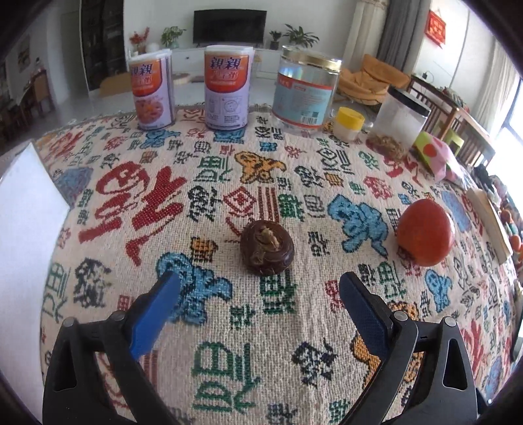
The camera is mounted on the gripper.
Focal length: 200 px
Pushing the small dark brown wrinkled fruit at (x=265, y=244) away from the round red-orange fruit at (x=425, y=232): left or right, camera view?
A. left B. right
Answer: A.
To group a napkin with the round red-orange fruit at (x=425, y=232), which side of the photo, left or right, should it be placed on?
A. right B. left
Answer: A.
